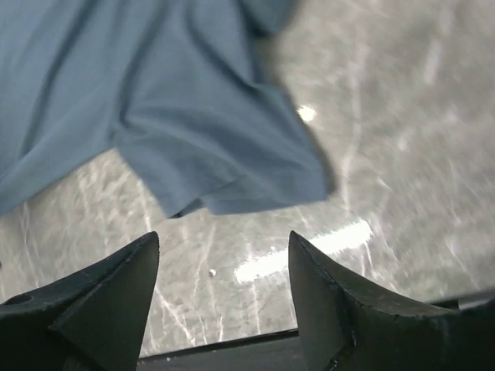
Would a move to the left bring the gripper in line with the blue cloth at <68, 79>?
Yes

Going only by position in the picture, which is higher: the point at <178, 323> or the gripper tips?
The gripper tips

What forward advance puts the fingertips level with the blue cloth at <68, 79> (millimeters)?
263 millimetres

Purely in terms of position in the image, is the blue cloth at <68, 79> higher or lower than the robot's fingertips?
Higher

